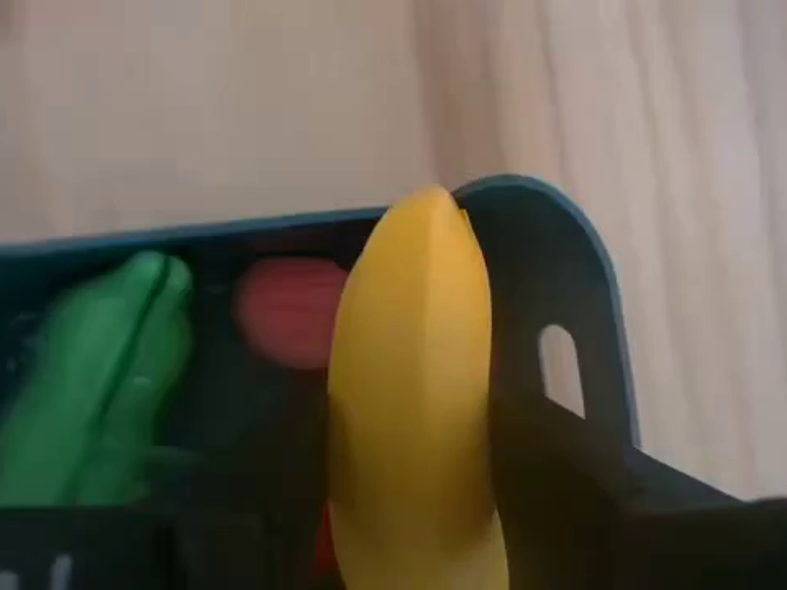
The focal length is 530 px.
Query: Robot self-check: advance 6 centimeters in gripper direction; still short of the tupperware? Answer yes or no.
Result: no
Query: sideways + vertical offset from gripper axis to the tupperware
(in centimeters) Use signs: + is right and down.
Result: [+3.8, -1.9]
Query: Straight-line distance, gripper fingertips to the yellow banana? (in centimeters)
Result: 2.0
